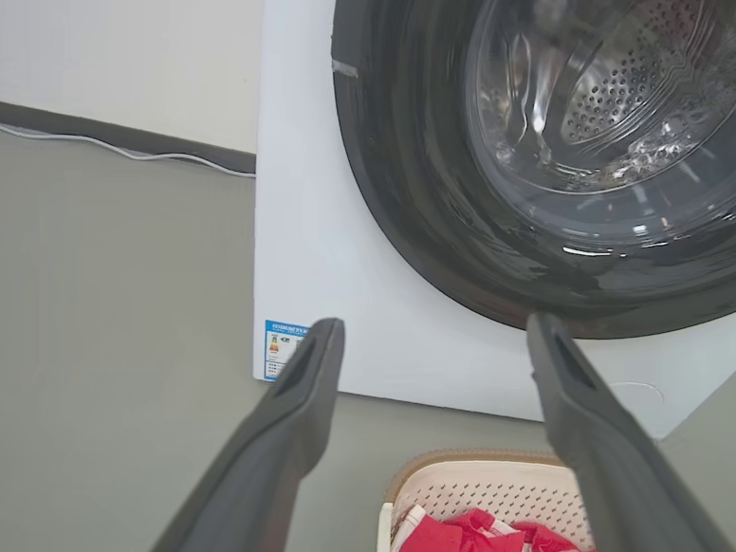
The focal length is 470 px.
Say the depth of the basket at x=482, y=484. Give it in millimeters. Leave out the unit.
450
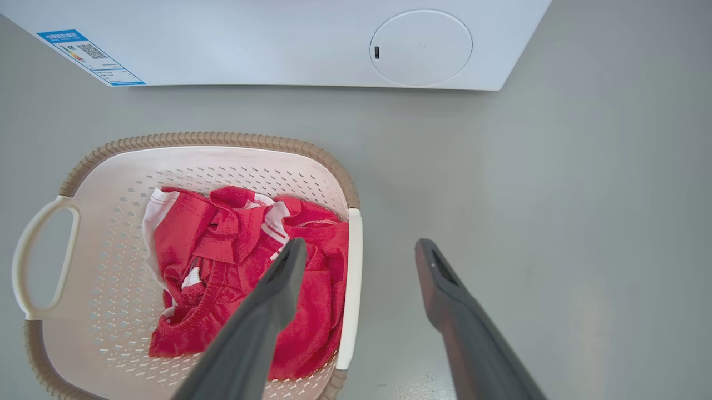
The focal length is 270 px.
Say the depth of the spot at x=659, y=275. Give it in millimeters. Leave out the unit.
213
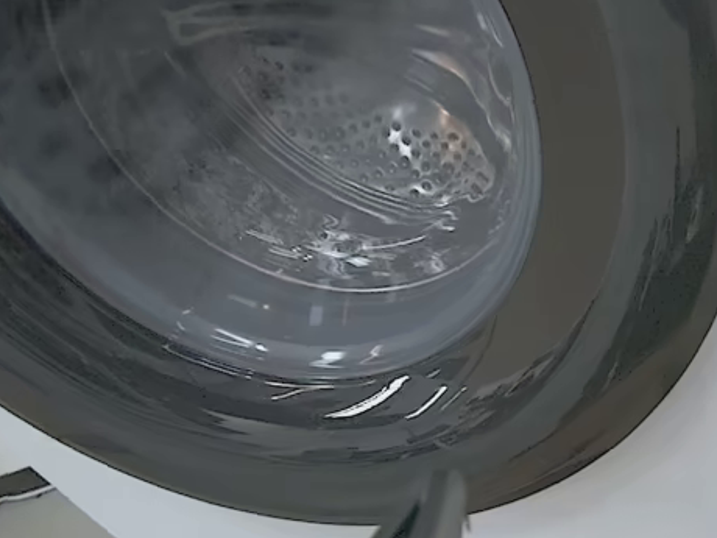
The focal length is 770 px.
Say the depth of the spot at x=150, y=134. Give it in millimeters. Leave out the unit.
457
